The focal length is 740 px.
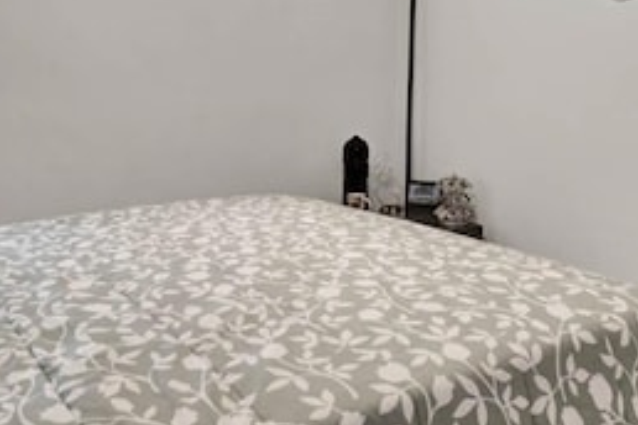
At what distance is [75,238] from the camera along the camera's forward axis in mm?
2029

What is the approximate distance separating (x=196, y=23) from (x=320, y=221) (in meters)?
1.32

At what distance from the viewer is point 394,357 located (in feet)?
4.05

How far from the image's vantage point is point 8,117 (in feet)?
9.05

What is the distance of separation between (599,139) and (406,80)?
110cm

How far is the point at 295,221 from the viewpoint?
2.19 metres

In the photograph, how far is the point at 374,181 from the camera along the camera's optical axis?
3.77 meters

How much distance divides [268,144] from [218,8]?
647 millimetres

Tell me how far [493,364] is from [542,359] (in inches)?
4.3

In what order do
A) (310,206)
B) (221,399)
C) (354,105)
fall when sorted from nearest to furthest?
(221,399) < (310,206) < (354,105)

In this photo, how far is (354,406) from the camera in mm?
1104

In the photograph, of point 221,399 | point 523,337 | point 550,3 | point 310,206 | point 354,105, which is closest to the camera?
point 221,399

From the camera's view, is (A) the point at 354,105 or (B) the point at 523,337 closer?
(B) the point at 523,337

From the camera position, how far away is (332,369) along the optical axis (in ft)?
3.92

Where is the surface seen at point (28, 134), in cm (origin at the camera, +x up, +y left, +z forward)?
(30, 108, 280)

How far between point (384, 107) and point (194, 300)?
2363 mm

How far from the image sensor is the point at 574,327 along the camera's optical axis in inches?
53.9

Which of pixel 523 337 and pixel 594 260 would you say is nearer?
pixel 523 337

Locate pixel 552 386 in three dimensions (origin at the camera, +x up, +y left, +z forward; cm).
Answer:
(-28, -39, 128)

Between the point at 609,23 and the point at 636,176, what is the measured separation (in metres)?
0.60

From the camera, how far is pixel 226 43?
3169mm

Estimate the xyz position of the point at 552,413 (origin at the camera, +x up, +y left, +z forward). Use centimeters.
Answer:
(-32, -38, 126)
